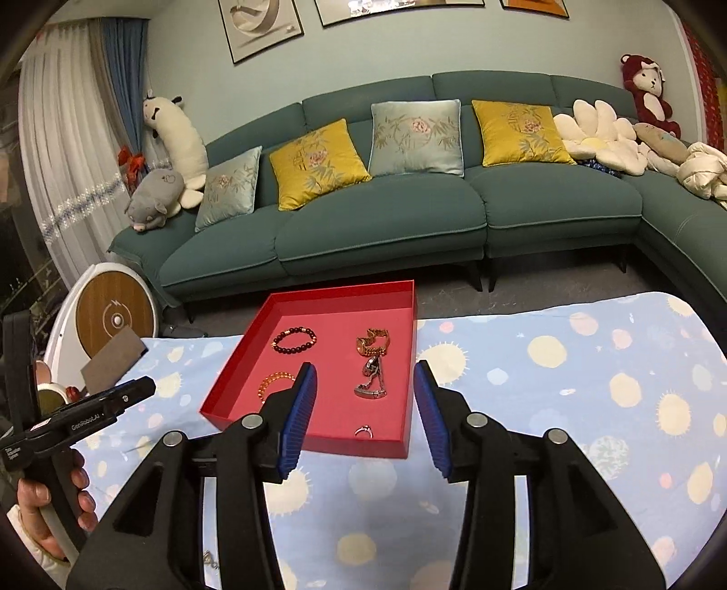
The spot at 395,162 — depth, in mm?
1095
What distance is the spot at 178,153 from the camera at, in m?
1.377
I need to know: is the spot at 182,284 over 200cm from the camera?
No.
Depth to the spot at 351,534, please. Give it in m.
0.179
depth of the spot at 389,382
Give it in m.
0.318
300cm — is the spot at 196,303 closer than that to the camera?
Yes.
